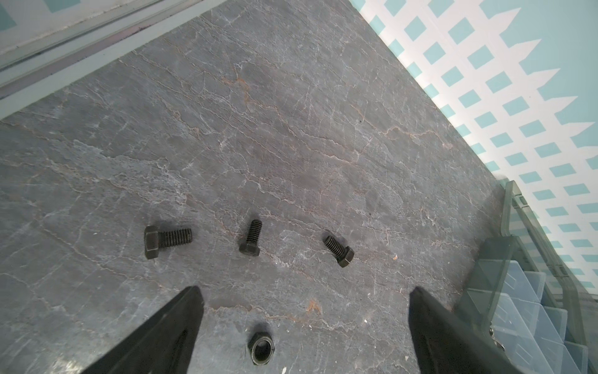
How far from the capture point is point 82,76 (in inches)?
7.44

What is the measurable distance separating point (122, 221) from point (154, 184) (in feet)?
0.122

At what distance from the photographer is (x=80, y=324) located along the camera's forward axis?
15.1 cm

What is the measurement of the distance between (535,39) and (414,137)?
233mm

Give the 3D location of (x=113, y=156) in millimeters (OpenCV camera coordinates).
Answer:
(-167, -20, 183)

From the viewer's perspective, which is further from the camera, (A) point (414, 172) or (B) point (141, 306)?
(A) point (414, 172)

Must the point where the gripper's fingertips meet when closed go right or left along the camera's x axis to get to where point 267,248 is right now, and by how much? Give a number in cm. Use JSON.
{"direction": "left", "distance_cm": 3.7}

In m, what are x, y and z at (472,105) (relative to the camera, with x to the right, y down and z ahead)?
(0.366, -0.153, 0.452)

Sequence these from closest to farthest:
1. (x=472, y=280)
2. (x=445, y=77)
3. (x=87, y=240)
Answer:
(x=87, y=240)
(x=472, y=280)
(x=445, y=77)

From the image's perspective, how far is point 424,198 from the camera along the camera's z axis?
355 millimetres

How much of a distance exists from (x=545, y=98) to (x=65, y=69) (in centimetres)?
69.5

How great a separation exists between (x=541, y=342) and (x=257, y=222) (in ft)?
1.648

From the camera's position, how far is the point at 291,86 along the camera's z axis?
11.39 inches

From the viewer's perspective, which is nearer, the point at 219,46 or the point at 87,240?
the point at 87,240

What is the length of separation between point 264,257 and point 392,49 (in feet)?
1.565

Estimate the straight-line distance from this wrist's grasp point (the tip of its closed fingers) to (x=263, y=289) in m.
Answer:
0.133

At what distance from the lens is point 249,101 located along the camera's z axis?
25.5 centimetres

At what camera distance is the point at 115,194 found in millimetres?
178

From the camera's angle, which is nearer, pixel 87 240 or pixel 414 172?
pixel 87 240

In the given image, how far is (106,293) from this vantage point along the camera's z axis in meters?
0.160

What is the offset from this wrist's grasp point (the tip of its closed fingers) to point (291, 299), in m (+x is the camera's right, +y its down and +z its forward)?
(-0.012, 0.066, 0.125)

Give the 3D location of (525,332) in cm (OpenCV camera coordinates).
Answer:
(31.7, 20.3, 29.8)

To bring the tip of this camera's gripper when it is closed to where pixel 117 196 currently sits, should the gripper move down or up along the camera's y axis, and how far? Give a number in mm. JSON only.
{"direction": "up", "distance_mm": 38}

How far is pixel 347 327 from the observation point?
0.239 m

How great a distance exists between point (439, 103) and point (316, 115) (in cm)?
34.9

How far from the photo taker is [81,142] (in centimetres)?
17.6

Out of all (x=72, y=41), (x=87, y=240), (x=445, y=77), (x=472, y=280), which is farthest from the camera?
(x=445, y=77)
